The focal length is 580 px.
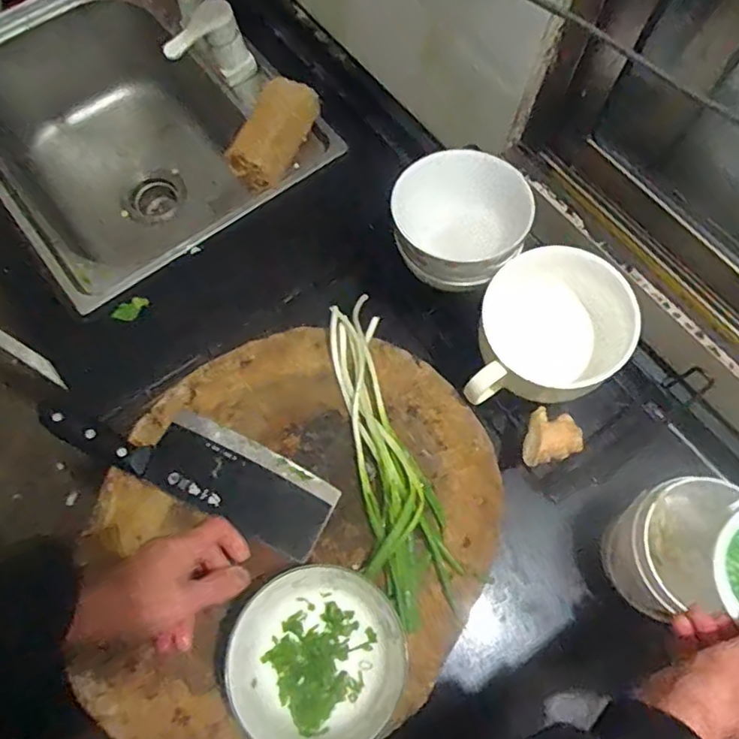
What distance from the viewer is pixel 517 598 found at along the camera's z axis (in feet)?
1.965

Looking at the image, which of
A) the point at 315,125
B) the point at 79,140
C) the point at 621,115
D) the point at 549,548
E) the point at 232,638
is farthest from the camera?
the point at 79,140

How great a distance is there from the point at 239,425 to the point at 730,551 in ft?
1.472

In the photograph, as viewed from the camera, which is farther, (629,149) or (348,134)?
(348,134)

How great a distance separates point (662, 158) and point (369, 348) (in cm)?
35.1

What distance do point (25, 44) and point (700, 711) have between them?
127.6 centimetres

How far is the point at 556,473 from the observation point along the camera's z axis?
65.3cm

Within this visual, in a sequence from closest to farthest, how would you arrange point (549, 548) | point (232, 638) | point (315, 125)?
point (232, 638), point (549, 548), point (315, 125)

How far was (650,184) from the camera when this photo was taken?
1.973 feet

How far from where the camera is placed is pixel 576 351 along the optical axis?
0.603 metres

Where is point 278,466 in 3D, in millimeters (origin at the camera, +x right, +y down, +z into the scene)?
(-90, 96, 573)

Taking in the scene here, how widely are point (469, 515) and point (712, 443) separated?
0.259 meters

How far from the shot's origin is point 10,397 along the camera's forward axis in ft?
4.525

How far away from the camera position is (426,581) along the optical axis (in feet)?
1.763

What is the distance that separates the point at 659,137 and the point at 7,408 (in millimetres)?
1431

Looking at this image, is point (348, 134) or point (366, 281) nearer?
point (366, 281)

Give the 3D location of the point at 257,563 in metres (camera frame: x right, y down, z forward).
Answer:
(-0.102, 0.178, 0.532)

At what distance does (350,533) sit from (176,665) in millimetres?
187

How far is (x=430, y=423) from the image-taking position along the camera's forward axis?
0.598 meters

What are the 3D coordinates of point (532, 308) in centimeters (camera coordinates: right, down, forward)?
(16.6, -6.2, 59.2)

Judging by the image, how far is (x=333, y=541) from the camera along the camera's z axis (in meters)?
0.553

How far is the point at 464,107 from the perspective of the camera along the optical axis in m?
0.704

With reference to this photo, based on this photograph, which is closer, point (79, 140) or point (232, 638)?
point (232, 638)
